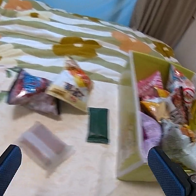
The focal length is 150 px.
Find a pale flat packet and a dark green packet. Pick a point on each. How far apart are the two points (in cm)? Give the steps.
Pale flat packet: pixel (46, 147), depth: about 27.8 cm
Dark green packet: pixel (98, 125), depth: about 36.4 cm
Difference in the image plane: about 11.3 cm
Depth difference = 36.4 - 27.8 = 8.6 cm
Straight-line distance = sqrt(difference in the image plane^2 + depth difference^2) = sqrt(11.3^2 + 8.6^2) = 14.2 cm
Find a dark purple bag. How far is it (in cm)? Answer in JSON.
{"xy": [33, 92], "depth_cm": 30.9}
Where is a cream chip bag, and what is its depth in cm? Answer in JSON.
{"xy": [72, 87], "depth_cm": 34.0}
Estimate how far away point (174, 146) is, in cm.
21.8
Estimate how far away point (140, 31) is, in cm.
129.2
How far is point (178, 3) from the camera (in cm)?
96.6
